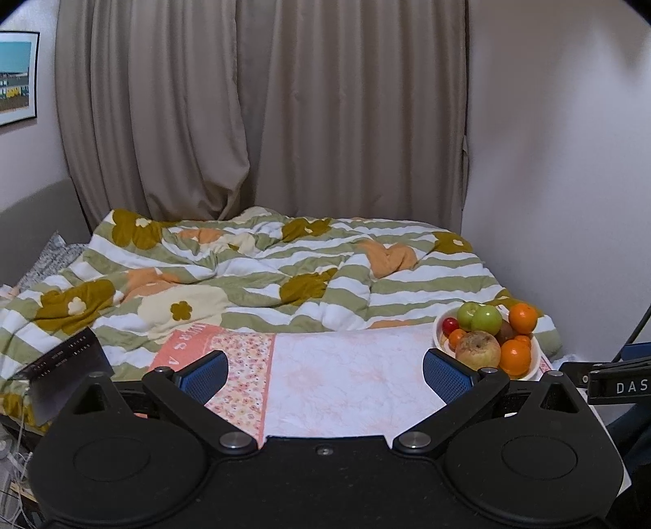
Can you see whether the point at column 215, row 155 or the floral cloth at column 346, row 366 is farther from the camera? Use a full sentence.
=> Comparing how far the point at column 215, row 155 and the floral cloth at column 346, row 366 are from the camera, the farther is the point at column 215, row 155.
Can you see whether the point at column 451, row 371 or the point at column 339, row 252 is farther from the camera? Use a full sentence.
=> Comparing how far the point at column 451, row 371 and the point at column 339, row 252 are from the camera, the farther is the point at column 339, row 252.
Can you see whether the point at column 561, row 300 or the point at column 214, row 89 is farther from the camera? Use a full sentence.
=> Comparing how far the point at column 561, row 300 and the point at column 214, row 89 are from the camera, the farther is the point at column 214, row 89.
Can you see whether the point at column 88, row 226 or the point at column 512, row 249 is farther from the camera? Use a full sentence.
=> Comparing how far the point at column 88, row 226 and the point at column 512, row 249 are from the camera, the farther is the point at column 88, row 226.
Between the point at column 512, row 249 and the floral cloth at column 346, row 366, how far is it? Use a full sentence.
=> As the crow flies, the floral cloth at column 346, row 366 to the point at column 512, row 249 is 100.0 centimeters.
